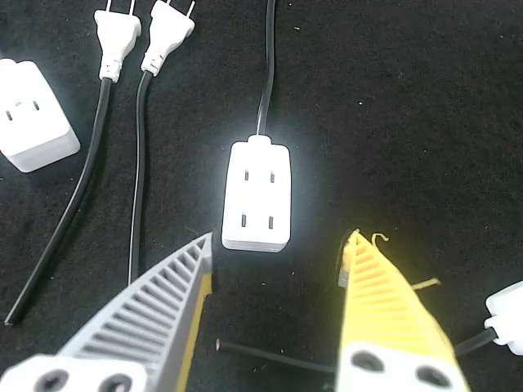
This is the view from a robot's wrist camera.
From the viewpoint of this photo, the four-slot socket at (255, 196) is 17 centimeters away.
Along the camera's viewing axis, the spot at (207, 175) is 19 centimeters out.
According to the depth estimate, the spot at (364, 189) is 20 centimeters from the camera.
